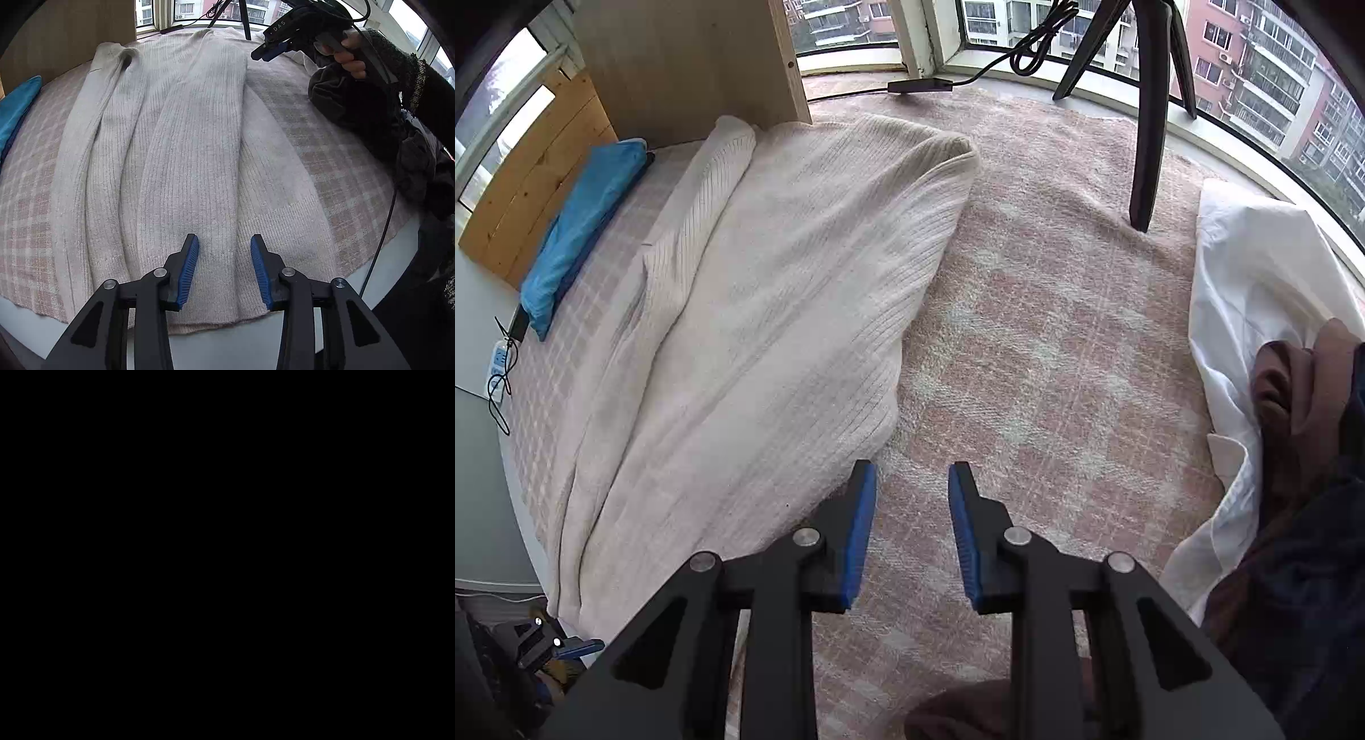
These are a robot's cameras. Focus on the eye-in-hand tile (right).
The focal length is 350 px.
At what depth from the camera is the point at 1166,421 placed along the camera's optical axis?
0.456ft

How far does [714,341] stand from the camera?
19.0 cm

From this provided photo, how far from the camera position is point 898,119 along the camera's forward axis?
0.771 ft

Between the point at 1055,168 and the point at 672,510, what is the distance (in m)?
0.32

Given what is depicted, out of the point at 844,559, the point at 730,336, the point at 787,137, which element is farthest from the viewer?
the point at 787,137

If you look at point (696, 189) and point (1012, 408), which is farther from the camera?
point (696, 189)

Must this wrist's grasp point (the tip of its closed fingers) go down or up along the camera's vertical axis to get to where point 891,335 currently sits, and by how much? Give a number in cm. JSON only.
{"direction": "up", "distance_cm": 5.8}

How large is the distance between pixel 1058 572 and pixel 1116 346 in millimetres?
129

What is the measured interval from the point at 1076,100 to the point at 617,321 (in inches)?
17.52

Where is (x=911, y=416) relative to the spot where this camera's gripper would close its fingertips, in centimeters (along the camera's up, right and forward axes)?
(1.9, -0.2, 3.7)

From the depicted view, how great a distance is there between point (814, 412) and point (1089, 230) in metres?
0.18

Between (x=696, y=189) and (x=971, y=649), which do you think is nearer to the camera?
(x=971, y=649)

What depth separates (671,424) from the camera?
7.00 inches

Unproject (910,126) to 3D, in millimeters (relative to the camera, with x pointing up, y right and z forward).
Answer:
(197, -2, 222)

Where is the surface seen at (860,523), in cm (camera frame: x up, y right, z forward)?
(-4.0, -1.4, 9.2)

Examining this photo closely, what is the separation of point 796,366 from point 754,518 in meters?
0.08

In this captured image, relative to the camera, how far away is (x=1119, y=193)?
17.6 centimetres

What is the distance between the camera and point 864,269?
18.5cm

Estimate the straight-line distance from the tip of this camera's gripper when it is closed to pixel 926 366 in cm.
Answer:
6.1

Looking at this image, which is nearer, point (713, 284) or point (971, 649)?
point (971, 649)

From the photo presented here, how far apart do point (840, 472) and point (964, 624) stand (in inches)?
3.67

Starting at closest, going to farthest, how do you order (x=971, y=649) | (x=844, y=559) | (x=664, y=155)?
(x=844, y=559)
(x=971, y=649)
(x=664, y=155)

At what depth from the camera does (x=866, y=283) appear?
0.18 m

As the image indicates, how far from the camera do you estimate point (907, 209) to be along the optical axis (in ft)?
0.64

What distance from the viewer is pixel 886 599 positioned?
0.14 m

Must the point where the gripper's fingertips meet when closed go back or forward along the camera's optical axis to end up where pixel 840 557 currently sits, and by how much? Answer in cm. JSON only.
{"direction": "back", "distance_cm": 5.5}

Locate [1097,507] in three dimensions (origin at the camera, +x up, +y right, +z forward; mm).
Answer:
(-57, 83, 136)
